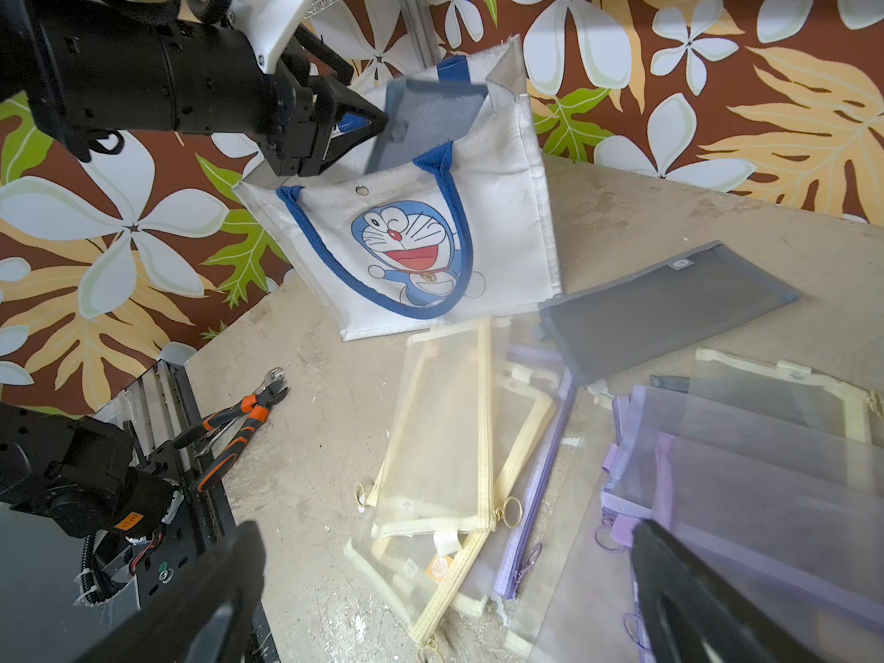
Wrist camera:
Please give the horizontal and the vertical move that line up the jaws with the canvas bag at pixel (471,189).
22 mm right and 42 mm up in the gripper's frame.
In gripper-forward terms, how far away is the canvas bag at pixel (471,189) from the tips?
The canvas bag at pixel (471,189): 307 mm.
